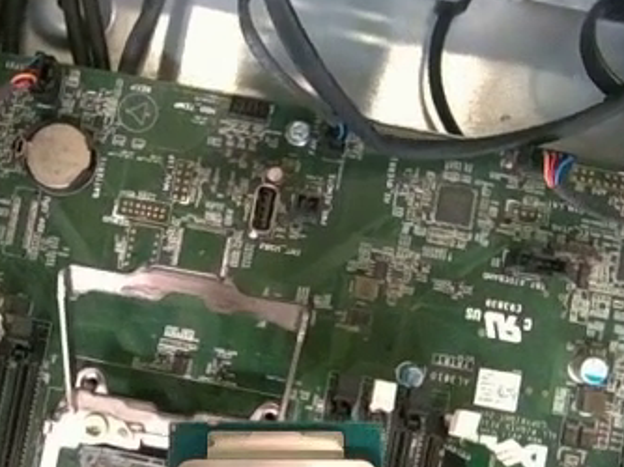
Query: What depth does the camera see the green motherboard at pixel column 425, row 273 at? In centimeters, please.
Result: Somewhere near 23.3cm.
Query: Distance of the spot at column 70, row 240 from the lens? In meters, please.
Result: Around 0.224m.
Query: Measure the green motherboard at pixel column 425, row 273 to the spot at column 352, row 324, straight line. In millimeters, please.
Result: Around 27mm.
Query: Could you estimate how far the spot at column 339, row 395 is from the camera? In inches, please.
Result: About 8.2in.
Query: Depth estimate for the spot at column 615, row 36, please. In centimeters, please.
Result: Maybe 26.1cm.
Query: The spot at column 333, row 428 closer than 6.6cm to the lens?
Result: Nope
